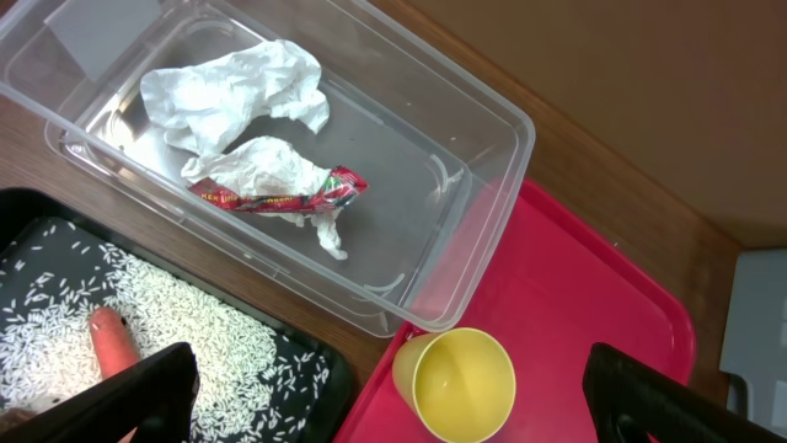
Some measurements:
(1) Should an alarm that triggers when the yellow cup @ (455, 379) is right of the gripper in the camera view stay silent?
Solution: No
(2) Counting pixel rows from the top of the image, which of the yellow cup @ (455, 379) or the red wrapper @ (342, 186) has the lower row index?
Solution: The red wrapper
